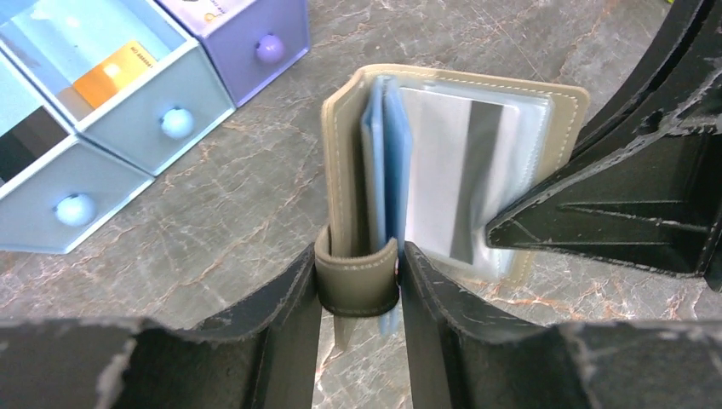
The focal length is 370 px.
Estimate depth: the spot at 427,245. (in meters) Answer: 0.190 meters
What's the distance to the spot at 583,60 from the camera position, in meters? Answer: 0.298 meters
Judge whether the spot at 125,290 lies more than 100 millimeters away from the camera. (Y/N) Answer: Y
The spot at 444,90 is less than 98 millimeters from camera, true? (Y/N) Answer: N
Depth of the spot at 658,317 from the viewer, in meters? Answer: 0.255 meters
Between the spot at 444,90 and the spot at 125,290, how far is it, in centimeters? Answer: 22.9 centimeters
